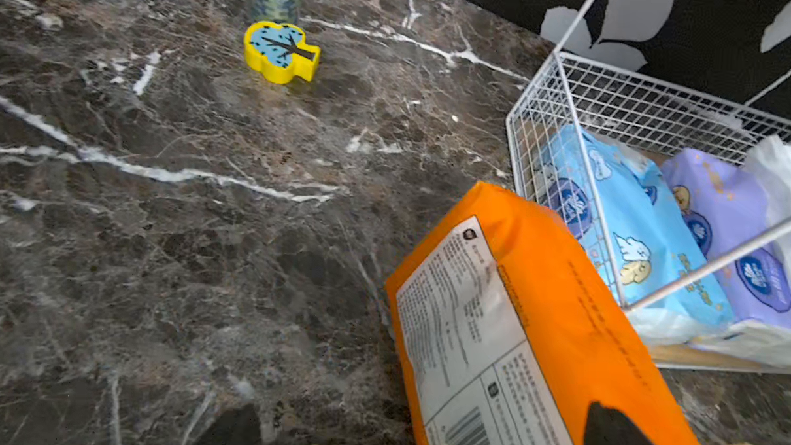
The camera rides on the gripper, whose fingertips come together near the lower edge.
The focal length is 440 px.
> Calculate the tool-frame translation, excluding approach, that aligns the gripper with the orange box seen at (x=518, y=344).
It's 37 millimetres right and 55 millimetres down.
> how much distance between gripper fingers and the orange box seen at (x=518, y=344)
100 millimetres away.
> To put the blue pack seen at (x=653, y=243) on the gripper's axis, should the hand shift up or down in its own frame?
Move down.
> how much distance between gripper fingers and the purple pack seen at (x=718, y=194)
319 millimetres away.
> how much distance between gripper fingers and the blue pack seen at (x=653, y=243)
246 millimetres away.
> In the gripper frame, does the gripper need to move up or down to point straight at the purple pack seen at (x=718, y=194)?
You'd move down.
